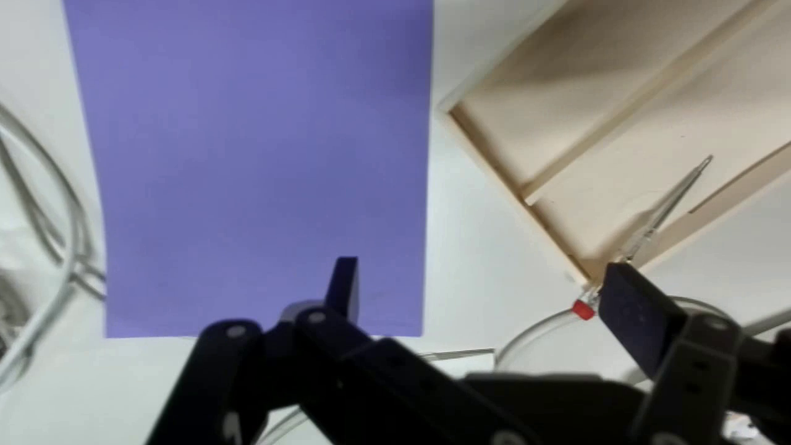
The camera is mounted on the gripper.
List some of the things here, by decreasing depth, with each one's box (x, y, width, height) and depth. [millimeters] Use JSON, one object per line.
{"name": "white cable", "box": [0, 104, 105, 196], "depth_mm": 372}
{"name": "white cable", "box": [495, 297, 237, 73], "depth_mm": 371}
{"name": "purple paper sheet", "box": [65, 0, 368, 337], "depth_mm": 339}
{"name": "wooden tray", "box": [442, 0, 349, 286], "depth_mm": 313}
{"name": "clear screwdriver", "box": [573, 155, 140, 165], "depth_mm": 311}

